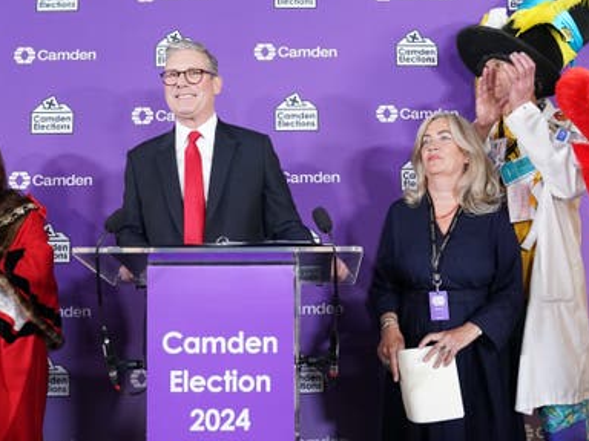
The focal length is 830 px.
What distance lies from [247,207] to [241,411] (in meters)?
1.20

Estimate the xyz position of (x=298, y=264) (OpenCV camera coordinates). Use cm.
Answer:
(1, 12, 226)

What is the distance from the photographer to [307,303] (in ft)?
12.6

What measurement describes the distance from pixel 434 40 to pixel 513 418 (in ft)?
6.19

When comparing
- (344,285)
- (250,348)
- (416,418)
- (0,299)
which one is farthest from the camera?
(344,285)

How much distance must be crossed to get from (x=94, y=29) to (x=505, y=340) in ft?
7.99

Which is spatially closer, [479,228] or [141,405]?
[479,228]

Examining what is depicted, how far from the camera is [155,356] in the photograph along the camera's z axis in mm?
2141

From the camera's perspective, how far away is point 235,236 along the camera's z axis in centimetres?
318

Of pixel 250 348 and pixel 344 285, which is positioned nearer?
pixel 250 348

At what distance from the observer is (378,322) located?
3039mm

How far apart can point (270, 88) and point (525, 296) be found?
1593 millimetres

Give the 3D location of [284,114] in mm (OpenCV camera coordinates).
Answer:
(-47, -506, 3940)

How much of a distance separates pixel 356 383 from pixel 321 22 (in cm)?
171

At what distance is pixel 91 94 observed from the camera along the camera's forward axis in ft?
13.0

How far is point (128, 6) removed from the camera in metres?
4.00

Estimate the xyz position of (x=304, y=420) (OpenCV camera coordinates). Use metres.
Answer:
(0.05, 0.89, 3.75)

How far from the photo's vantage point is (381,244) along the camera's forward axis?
10.3ft

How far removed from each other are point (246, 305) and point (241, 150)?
1.19 metres

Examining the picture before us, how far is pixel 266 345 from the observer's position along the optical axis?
2.14 meters

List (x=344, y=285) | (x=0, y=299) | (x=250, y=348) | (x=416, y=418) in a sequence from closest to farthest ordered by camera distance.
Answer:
(x=250, y=348) < (x=416, y=418) < (x=0, y=299) < (x=344, y=285)

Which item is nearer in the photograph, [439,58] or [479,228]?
[479,228]

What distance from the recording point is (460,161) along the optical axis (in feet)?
10.0
